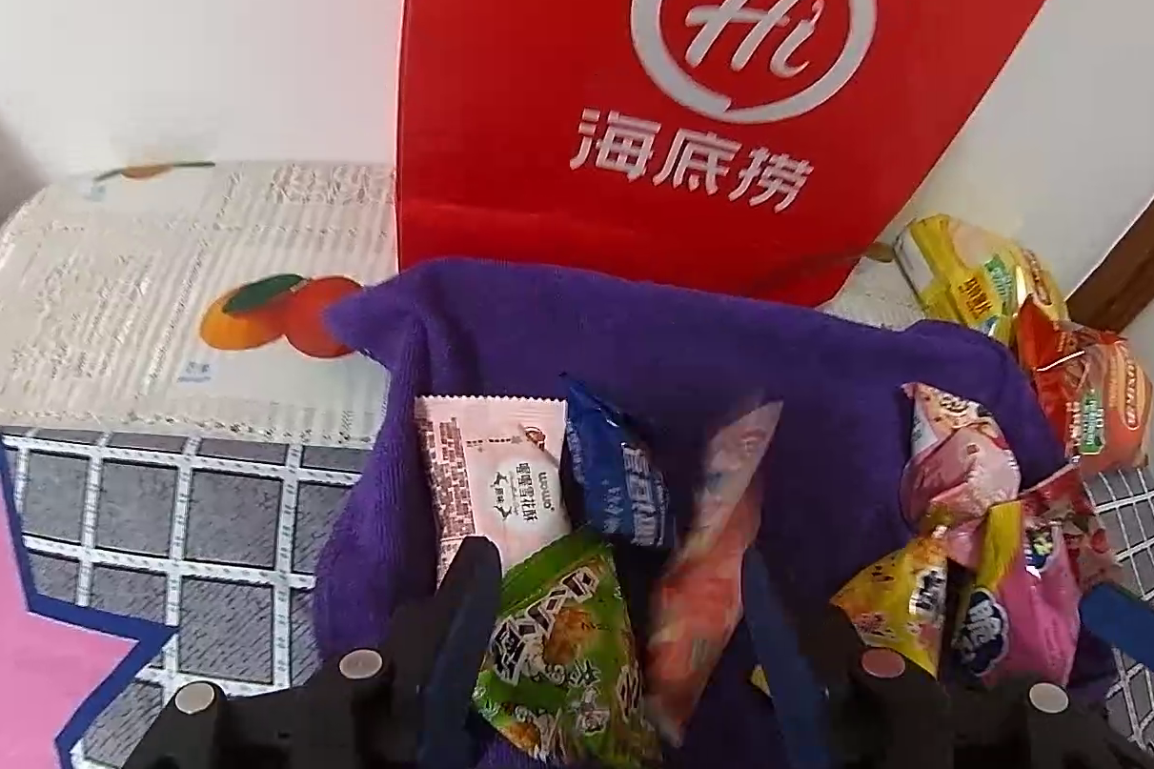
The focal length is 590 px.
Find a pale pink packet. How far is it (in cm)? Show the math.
Location: (494, 463)
Edges: (431, 486), (559, 476)
Size in the image = √((559 − 431)² + (486 − 476)²) = 128 px
Real size ≈ 4.2 cm
Depth = focal length × real size / size in the image = 590 × 4.2 / 128 = 19.4 cm
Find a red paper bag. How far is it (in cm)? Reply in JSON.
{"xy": [679, 25], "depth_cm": 16.0}
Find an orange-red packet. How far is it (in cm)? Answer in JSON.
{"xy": [708, 551], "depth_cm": 19.0}
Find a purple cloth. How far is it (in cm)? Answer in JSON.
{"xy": [687, 368], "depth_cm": 24.8}
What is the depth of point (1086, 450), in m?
0.289
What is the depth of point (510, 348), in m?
0.224
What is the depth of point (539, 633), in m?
0.154
